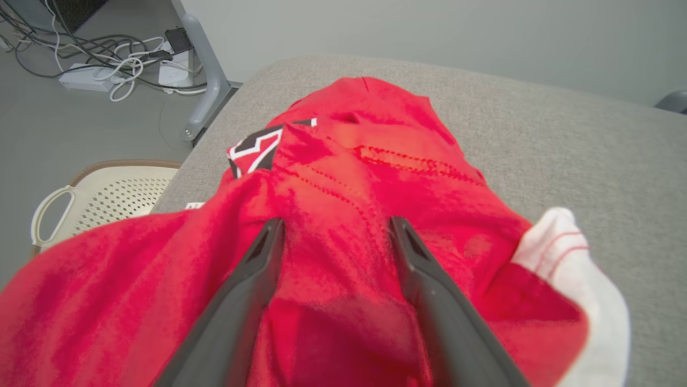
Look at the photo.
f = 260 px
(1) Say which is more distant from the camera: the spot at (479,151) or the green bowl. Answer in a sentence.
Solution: The camera can't see the green bowl from here.
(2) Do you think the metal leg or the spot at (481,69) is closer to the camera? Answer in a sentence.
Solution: From the camera's viewpoint, the closer of the metal leg and the spot at (481,69) is the spot at (481,69).
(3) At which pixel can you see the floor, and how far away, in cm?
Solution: (53,123), 81.7 centimeters
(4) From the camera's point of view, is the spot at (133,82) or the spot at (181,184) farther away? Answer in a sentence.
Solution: Seen from the camera, of the spot at (181,184) and the spot at (133,82) the further one is the spot at (133,82).
